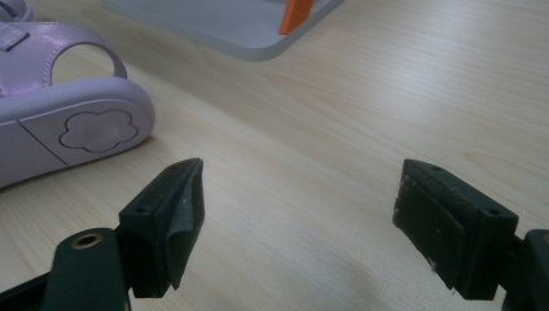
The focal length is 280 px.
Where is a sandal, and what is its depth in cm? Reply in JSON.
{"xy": [75, 121], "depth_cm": 13.8}
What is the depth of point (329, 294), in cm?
12.2
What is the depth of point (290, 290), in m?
0.124
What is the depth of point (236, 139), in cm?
18.0
